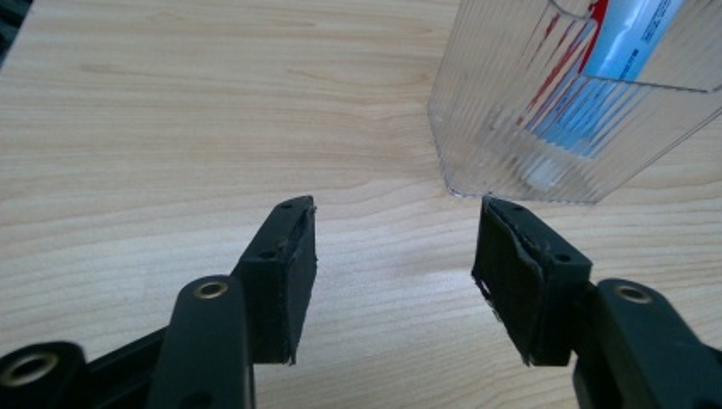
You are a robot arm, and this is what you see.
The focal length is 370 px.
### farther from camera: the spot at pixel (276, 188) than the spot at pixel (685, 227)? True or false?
false

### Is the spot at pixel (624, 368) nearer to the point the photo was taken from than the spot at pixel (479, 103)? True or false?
true

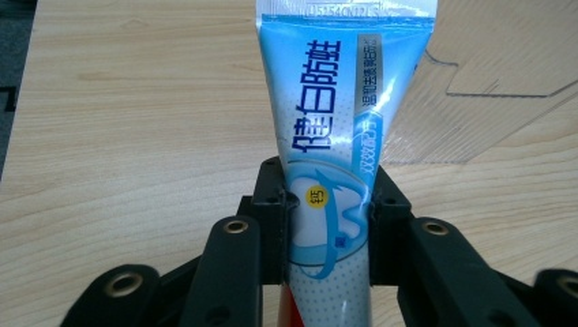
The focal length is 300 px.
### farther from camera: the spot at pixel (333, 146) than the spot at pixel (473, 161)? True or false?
false

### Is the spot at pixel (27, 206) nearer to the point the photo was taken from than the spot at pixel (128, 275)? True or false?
false

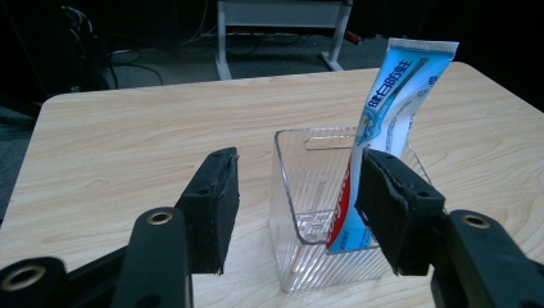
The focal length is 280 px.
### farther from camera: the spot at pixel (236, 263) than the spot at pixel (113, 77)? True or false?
false

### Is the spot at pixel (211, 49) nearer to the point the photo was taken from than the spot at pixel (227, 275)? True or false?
false

